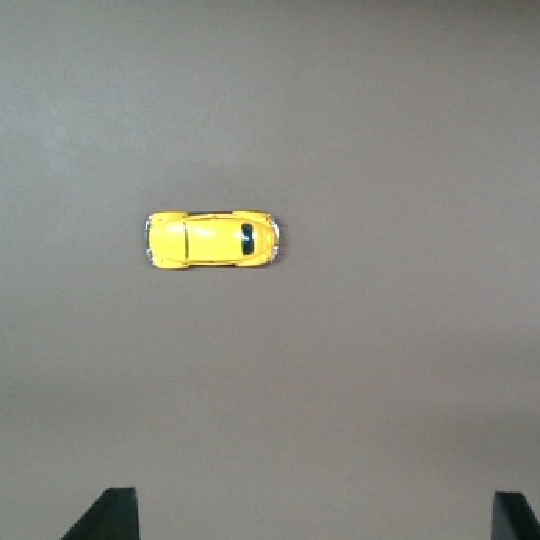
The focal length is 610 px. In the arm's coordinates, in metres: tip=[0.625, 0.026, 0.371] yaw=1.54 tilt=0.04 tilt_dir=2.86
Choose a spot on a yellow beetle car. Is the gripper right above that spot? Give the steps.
Yellow beetle car: pixel (237, 237)
Going straight down, the gripper lands at: (340, 320)
Offset right in the picture ≈ -0.082 m
Offset up in the picture ≈ 0.075 m
Picture right, in the arm's axes = (cos(yaw), sin(yaw)) = (cos(1.54), sin(1.54)) = (0.031, 1.000)
Picture up, in the arm's axes = (-sin(yaw), cos(yaw)) = (-1.000, 0.031)
Move = offset right × picture right + offset up × picture up = -0.082 × (0.031, 1.000) + 0.075 × (-1.000, 0.031) = (-0.078, -0.080) m
Goal = tip + move = (0.625, 0.026) + (-0.078, -0.080) = (0.547, -0.054) m
Length of the move = √((-0.078)² + (-0.080)²) = 0.112 m
Lined up (within 0.02 m)? 0.112 ≥ 0.02, so no
